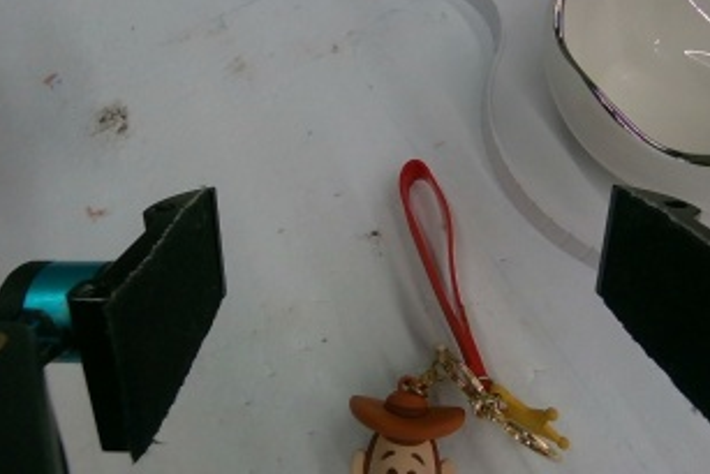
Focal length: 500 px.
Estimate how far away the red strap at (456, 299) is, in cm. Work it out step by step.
Physical span ≈ 9.9 cm
Edges: (410, 160), (484, 382)
Apparent span = √((484 - 410)² + (382 - 160)²) = 234 px
Distance = focal length · physical span / apparent span = 500 · 9.9 / 234 = 21.2 cm
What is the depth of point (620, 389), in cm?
19.4
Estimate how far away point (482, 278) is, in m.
0.218
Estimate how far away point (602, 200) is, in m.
0.216
